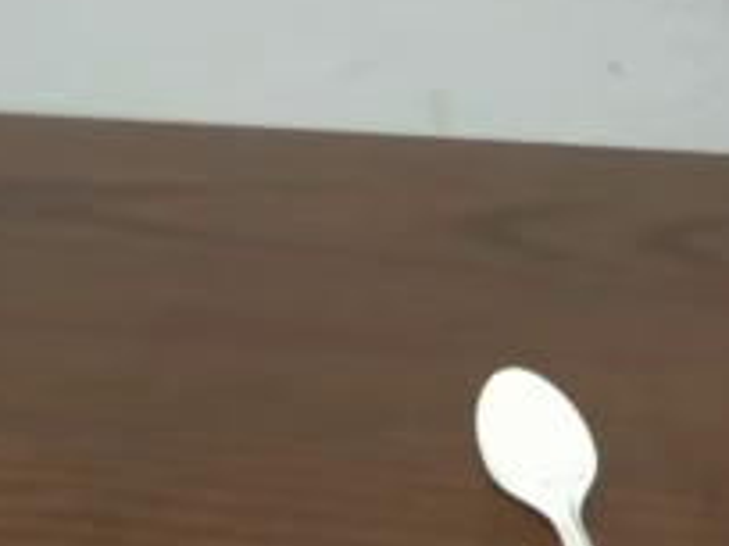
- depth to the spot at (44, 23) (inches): 24
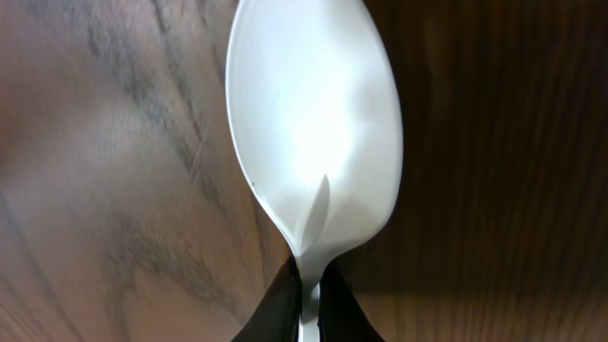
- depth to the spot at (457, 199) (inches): 3
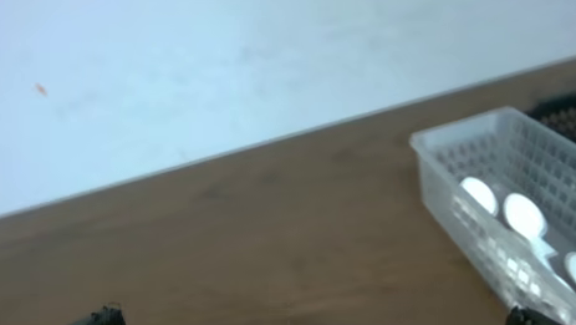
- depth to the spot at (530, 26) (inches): 26
